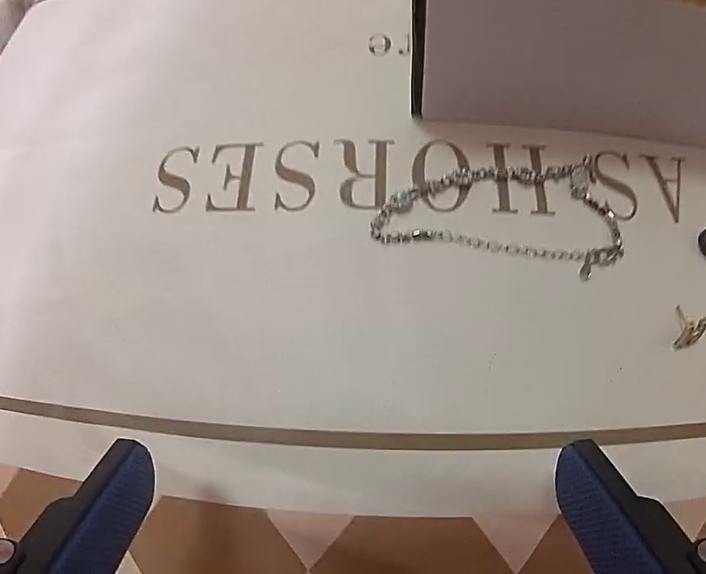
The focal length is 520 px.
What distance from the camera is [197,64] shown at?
20.0 cm

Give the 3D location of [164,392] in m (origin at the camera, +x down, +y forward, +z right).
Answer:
(0.033, 0.155, -0.060)

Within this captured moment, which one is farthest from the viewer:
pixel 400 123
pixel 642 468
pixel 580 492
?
pixel 400 123

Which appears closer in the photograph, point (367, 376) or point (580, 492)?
point (580, 492)

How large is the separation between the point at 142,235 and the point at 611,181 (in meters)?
0.169

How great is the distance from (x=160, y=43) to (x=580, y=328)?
0.690 ft

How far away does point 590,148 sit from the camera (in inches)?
6.82

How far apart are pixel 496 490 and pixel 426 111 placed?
12.8 centimetres

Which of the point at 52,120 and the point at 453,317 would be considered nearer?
the point at 453,317

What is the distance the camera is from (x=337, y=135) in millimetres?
181

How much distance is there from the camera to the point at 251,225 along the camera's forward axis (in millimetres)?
172

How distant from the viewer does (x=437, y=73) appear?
0.511 feet

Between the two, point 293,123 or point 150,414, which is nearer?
point 150,414

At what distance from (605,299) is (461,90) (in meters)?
0.084

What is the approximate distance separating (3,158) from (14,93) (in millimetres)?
43

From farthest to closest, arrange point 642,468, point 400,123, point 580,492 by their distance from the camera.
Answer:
1. point 400,123
2. point 642,468
3. point 580,492

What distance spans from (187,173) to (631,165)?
0.541ft

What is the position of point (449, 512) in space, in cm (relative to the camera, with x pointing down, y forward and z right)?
(6.5, 13.7, 2.8)

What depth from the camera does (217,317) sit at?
162 millimetres

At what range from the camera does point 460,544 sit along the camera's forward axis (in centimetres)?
13.4

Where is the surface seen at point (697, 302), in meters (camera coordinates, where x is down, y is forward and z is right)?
(0.005, 0.151, 0.119)

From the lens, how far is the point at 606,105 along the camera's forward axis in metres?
0.159

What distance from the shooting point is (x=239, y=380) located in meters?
0.155
